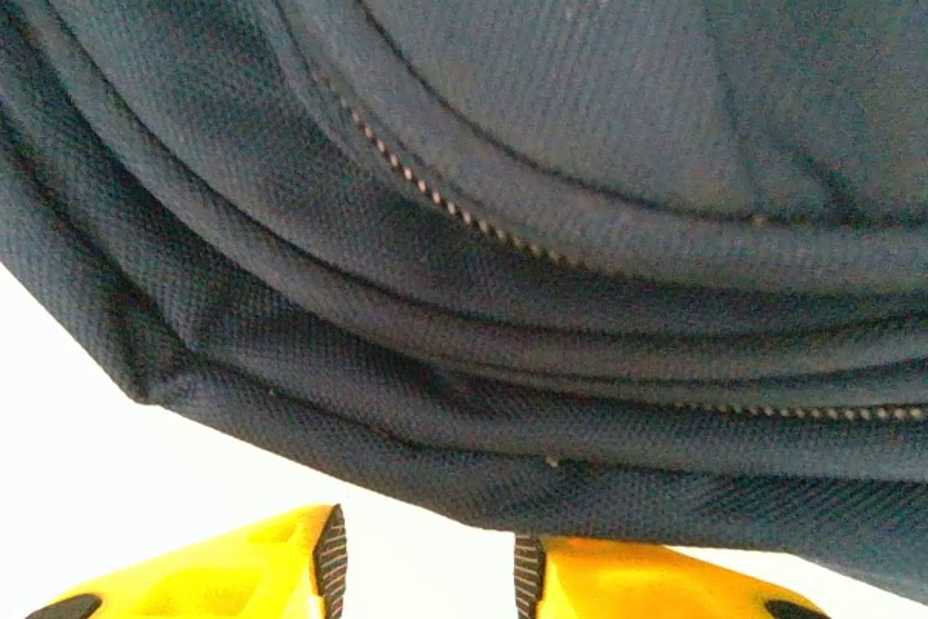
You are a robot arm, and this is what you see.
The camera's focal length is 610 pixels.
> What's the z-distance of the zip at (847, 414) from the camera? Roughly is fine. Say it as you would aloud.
Seven centimetres.
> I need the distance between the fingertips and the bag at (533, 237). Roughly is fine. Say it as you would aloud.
Five centimetres.
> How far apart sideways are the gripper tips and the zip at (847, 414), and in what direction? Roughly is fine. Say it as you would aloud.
Right: five centimetres.
